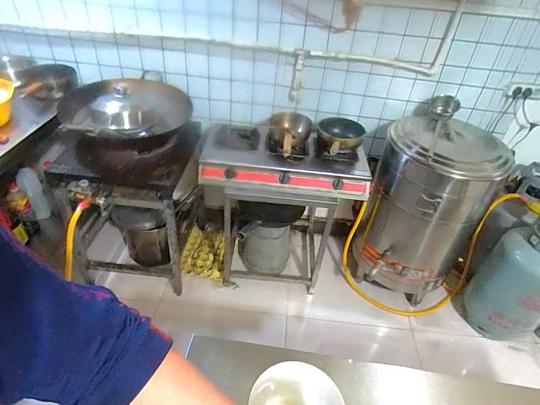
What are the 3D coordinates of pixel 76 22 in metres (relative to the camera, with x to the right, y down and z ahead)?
(-0.809, -0.753, 1.505)

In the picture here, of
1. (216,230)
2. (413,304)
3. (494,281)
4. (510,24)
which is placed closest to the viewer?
(510,24)

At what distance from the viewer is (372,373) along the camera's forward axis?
0.687m

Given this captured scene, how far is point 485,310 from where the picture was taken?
161.9 centimetres

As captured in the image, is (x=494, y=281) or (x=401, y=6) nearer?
(x=401, y=6)

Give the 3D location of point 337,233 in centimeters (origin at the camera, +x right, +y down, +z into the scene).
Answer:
(41.7, 18.9, 216.8)

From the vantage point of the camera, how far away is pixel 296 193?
1463 mm

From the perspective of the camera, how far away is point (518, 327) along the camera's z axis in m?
1.573

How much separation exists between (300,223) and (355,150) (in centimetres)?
78.3

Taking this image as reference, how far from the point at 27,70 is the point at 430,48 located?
69.40 inches

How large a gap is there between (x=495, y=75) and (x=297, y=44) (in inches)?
33.88

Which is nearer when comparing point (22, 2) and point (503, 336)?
point (22, 2)

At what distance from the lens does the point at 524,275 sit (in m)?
1.451

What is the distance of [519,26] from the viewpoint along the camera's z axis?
4.516 ft

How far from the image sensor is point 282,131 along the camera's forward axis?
1477 millimetres

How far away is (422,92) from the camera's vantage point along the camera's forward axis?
1607mm

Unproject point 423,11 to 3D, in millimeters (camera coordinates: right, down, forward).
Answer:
(589, -729, 1344)

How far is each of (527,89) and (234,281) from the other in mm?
1620

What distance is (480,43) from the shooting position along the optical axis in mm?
1425

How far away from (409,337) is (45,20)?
2161 mm

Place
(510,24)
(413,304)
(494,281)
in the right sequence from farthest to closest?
(413,304) → (494,281) → (510,24)

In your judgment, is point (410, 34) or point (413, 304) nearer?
point (410, 34)

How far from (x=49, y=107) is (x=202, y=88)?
2.023 feet
